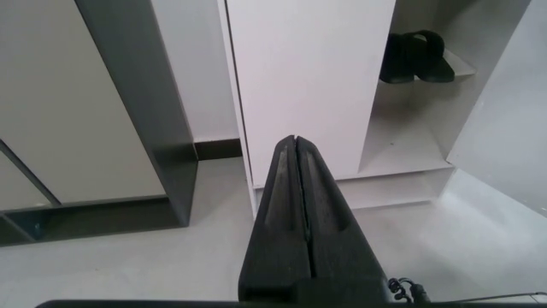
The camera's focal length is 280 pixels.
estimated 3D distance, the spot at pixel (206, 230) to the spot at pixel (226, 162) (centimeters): 25
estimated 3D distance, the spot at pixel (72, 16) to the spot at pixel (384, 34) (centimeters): 44
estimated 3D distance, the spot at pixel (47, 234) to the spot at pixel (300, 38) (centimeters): 77
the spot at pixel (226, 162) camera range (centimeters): 90
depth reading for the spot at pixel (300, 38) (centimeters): 42
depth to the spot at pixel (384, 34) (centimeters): 43
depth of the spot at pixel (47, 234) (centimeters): 72
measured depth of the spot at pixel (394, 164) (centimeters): 67
